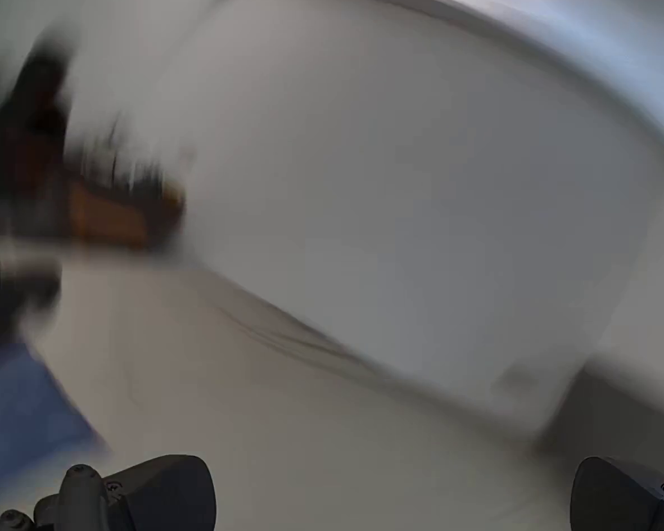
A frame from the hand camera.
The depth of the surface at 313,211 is 156.5 cm.
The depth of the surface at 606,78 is 103.2 cm.
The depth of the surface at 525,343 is 123.1 cm.
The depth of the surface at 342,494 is 53.7 cm.
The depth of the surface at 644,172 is 105.7 cm.
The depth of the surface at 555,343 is 118.2 cm.
